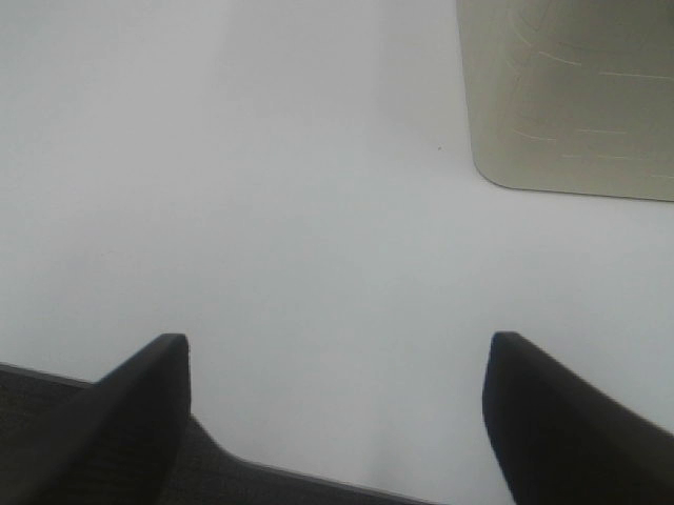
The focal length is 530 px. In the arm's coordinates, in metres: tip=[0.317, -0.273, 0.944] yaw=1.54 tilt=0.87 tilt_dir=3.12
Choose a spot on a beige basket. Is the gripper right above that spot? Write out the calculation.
Beige basket: at (569, 95)
Where the gripper would land: (329, 466)
Gap right in the picture ≈ 0.147 m
Gap up in the picture ≈ 0.203 m
Picture right, in the arm's axes = (cos(yaw), sin(yaw)) = (cos(1.54), sin(1.54)) = (0.031, 1.000)
Picture up, in the arm's axes = (-sin(yaw), cos(yaw)) = (-1.000, 0.031)
Move = gap right * picture right + gap up * picture up = 0.147 * (0.031, 1.000) + 0.203 * (-1.000, 0.031) = (-0.198, 0.153) m
Target = tip + move = (0.317, -0.273) + (-0.198, 0.153) = (0.119, -0.120) m
Distance to move = sqrt((-0.198)^2 + 0.153^2) = 0.250 m
Lined up (within 0.02 m)? 0.250 >= 0.02, so no
